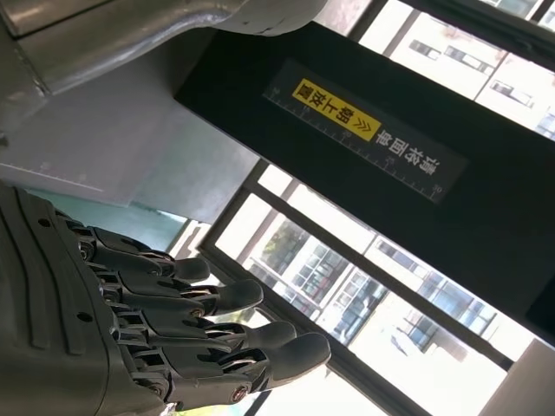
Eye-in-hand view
> Would the surface at [434, 159] be more than 6 inches from the camera in this shot?
[1] No [2] Yes
2
> The surface at [238, 41]: how much farther than the surface at [536, 144]?
[1] 5.9 inches [2] 1.3 inches [3] 2.8 inches [4] 12.7 inches
3
> Can you tell how far the surface at [362, 87] is from the camera?
[1] 14.8 inches [2] 7.3 inches
1
